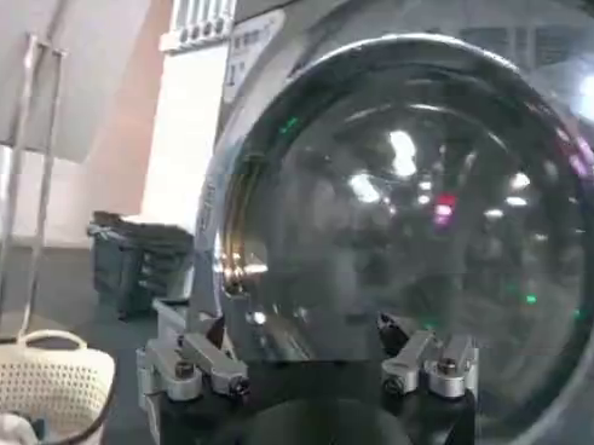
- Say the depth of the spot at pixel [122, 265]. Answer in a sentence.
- The estimated depth of the spot at pixel [122, 265] from the camera is 1642 mm.
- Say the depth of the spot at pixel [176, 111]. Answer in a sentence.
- The estimated depth of the spot at pixel [176, 111] from the camera is 2038 mm.
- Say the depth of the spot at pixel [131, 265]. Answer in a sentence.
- The estimated depth of the spot at pixel [131, 265] from the camera is 1654 mm.
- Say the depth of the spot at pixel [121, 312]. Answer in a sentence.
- The estimated depth of the spot at pixel [121, 312] from the camera is 1684 mm.
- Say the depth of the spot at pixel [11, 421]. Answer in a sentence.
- The estimated depth of the spot at pixel [11, 421] from the camera is 647 mm.
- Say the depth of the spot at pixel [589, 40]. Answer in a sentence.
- The estimated depth of the spot at pixel [589, 40] from the camera is 323 mm.
